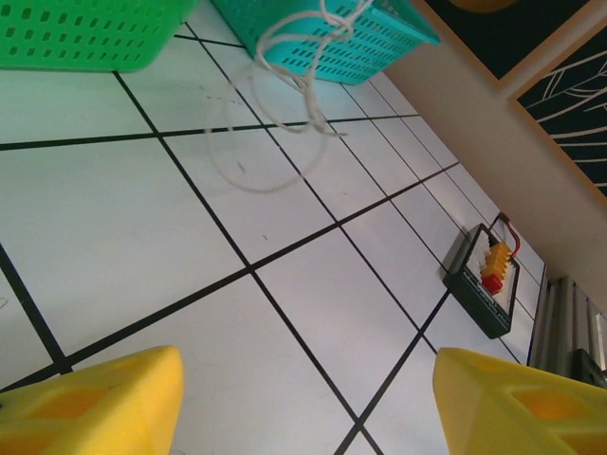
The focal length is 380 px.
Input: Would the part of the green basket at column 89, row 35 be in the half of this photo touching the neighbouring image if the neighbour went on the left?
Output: yes
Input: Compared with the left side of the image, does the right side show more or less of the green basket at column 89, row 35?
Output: less
